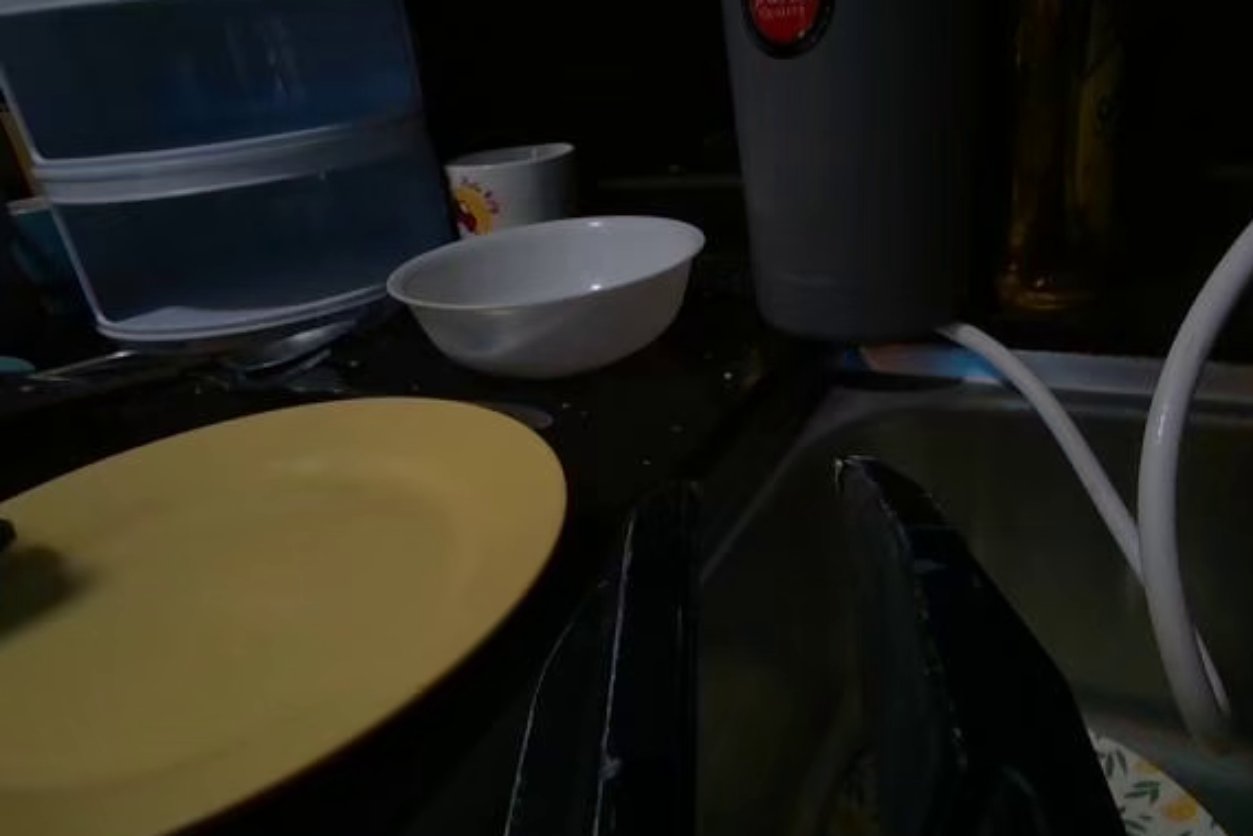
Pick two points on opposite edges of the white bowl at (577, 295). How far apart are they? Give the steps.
True size ≈ 12.4 cm
Endpoints: (416, 318), (686, 280)
Size in pixels = sqrt((686 - 416)^2 + (318 - 280)^2) = 273 px
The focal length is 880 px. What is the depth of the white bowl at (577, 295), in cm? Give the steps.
Depth = focal length * true size / size in pixels = 880 * 12.4 / 273 = 40.0 cm
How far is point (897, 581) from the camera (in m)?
0.084
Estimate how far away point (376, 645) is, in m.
0.236
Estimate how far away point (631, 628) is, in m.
0.077
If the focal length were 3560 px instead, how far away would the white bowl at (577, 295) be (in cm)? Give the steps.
Depth = focal length * true size / size in pixels = 3560 * 12.4 / 273 = 161.7 cm
